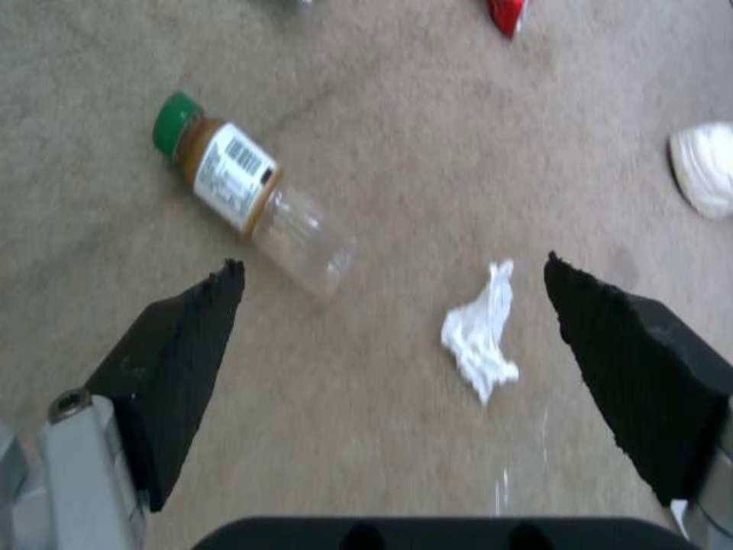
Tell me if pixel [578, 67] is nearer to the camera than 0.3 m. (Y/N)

N

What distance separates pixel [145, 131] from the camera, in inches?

About 11.4 in from the camera.

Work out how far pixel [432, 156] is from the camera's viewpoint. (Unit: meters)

0.403 m.

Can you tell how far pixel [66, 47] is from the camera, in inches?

Estimated at 10.9 in.

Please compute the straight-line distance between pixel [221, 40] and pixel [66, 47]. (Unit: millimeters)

Straight line: 113 mm.

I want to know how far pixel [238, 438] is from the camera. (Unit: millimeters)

Depth: 278 mm.

